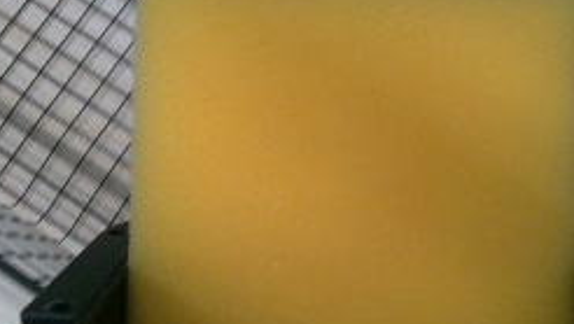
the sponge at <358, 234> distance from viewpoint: 7 cm
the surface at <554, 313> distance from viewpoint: 7 cm
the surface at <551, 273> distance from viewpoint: 7 cm
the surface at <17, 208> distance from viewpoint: 22 cm
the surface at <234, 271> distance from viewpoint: 7 cm
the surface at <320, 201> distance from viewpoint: 7 cm
